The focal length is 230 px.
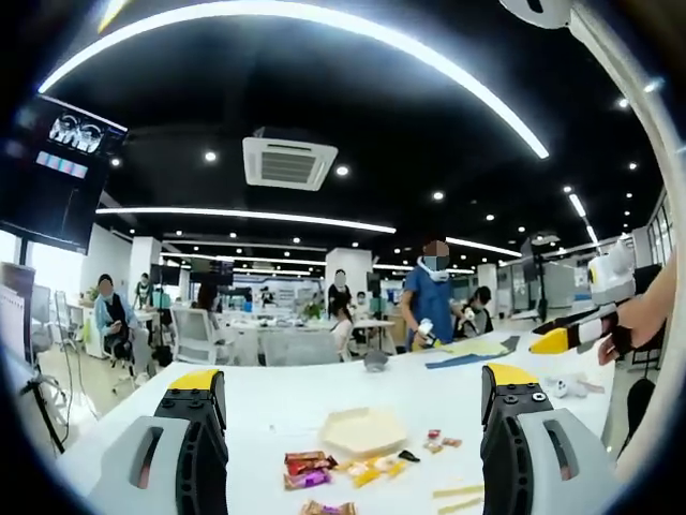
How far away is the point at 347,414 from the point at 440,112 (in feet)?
8.21

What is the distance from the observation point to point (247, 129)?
77.78 inches

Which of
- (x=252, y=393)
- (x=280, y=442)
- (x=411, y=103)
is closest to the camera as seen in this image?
(x=280, y=442)

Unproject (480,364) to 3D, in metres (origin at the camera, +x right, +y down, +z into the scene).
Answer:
(0.637, 0.481, 0.893)

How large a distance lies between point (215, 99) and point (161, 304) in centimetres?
312.4

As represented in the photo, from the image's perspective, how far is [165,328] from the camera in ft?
9.53

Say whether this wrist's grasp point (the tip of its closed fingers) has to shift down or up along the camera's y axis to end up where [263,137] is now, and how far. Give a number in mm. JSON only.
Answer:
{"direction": "up", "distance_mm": 1259}

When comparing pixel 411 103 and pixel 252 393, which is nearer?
pixel 252 393

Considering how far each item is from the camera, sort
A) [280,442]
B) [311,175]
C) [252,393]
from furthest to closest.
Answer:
[311,175] > [252,393] > [280,442]

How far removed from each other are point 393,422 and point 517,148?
3.20 meters

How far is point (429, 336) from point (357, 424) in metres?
0.93

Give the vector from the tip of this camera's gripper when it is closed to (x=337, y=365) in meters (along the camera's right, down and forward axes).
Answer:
(-0.061, 0.468, 0.972)

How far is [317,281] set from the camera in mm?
5914

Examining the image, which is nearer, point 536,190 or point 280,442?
point 280,442

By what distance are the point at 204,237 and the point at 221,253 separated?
0.69 m

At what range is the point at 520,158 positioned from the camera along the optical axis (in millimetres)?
2187

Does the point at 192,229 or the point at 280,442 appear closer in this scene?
the point at 280,442

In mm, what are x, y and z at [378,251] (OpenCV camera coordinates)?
(827, -375, 6321)

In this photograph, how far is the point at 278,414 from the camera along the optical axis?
0.53m

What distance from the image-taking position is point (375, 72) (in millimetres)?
1390

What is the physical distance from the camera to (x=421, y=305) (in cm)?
155.8

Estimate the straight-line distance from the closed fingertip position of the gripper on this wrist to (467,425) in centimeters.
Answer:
54.8

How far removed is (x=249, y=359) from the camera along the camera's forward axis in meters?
2.41

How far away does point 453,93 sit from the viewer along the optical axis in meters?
1.52

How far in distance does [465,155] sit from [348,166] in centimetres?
156.0

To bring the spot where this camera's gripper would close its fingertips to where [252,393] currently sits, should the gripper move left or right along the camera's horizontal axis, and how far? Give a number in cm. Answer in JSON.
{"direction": "left", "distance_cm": 34.0}

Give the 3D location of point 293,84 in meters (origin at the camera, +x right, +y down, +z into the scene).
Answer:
(-0.494, -1.587, 1.485)
